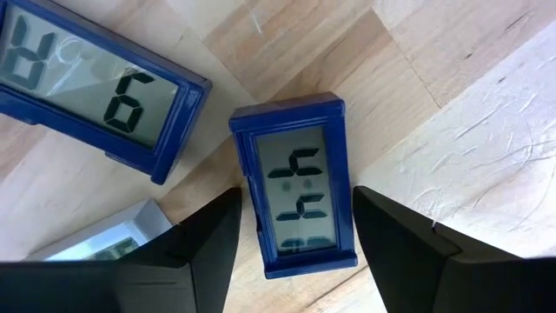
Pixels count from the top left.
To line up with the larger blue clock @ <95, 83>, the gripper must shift left.
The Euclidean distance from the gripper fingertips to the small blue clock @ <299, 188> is 0.014 m.
